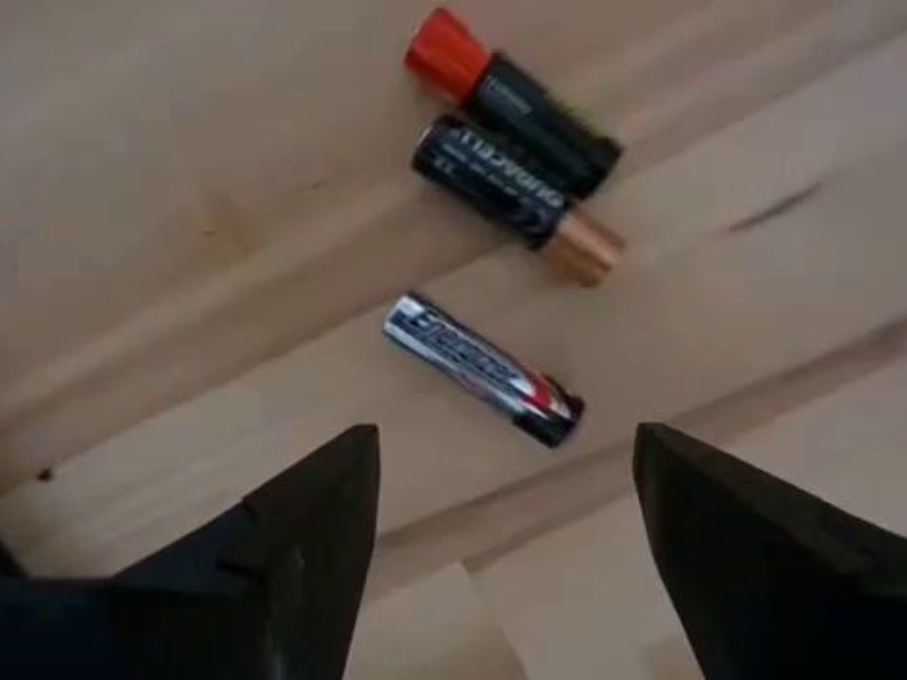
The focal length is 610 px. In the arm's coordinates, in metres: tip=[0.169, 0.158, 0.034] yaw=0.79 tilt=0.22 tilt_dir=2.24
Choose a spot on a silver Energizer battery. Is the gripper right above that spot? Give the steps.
Silver Energizer battery: at (507, 384)
Where the gripper would land: (487, 412)
Error right in the picture ≈ 0.004 m
Error up in the picture ≈ 0.006 m
Picture right, in the arm's axes = (cos(yaw), sin(yaw)) = (cos(0.79), sin(0.79)) = (0.704, 0.710)
Picture up, in the arm's axes = (-sin(yaw), cos(yaw)) = (-0.710, 0.704)
Move = error right * picture right + error up * picture up = 0.004 * (0.704, 0.710) + 0.006 * (-0.710, 0.704) = (-0.001, 0.007) m
Target = tip + move = (0.169, 0.158) + (-0.001, 0.007) = (0.168, 0.165) m
Distance to move = sqrt((-0.001)^2 + 0.007^2) = 0.007 m
Lined up (within 0.02 m)? 0.007 < 0.02, so yes
